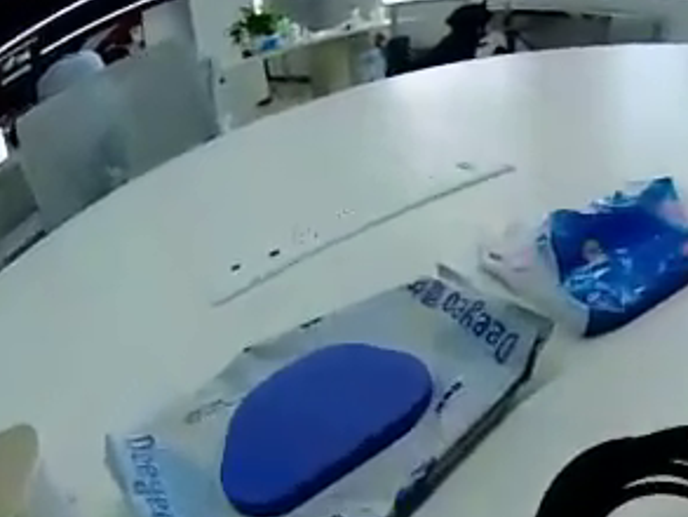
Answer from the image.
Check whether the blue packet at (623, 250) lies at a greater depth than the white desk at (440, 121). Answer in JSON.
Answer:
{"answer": false}
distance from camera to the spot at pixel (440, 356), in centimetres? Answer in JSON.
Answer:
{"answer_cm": 24.2}
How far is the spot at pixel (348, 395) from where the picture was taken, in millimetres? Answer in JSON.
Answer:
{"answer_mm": 229}
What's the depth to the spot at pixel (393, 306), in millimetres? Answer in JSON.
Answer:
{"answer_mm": 282}
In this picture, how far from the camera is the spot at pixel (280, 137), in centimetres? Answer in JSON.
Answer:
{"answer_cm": 75.6}
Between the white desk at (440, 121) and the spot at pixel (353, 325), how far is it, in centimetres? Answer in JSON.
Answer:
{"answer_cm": 43.3}
